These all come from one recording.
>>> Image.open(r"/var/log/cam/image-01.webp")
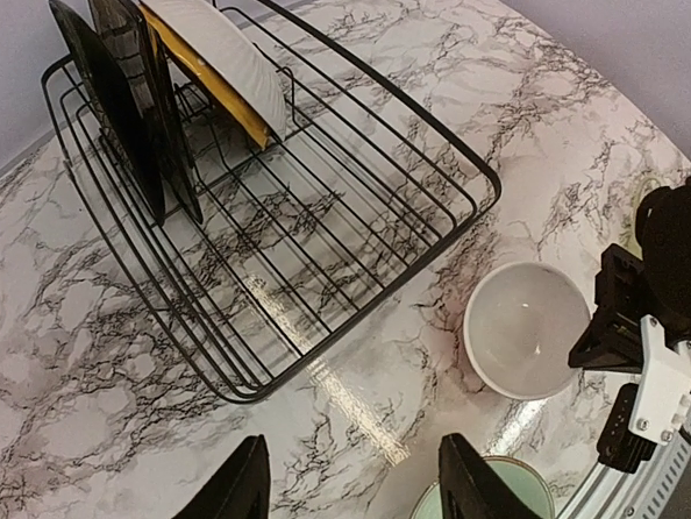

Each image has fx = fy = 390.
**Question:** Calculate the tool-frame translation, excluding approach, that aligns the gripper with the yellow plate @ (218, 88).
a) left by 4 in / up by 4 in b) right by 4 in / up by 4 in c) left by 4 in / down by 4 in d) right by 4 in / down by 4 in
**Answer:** a

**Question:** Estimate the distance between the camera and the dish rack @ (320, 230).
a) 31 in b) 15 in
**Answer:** b

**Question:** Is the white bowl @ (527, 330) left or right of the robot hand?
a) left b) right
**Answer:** b

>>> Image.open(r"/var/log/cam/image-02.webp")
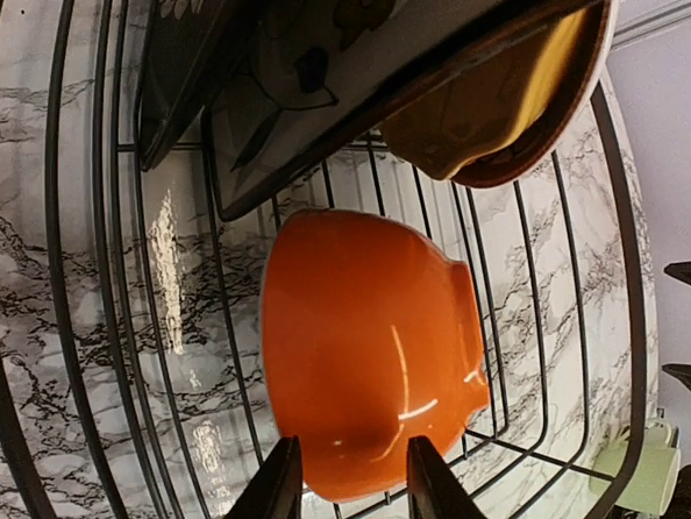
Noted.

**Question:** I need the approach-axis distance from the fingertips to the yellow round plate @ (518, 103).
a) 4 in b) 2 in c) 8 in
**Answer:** b

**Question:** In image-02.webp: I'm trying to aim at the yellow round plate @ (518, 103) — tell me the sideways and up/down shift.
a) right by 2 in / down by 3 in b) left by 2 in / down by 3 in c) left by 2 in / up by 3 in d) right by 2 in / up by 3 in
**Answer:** d

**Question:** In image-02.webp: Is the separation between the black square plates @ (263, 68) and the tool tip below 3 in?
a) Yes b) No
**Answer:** b

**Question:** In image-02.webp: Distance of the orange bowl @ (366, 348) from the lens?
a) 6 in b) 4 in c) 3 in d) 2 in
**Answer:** b

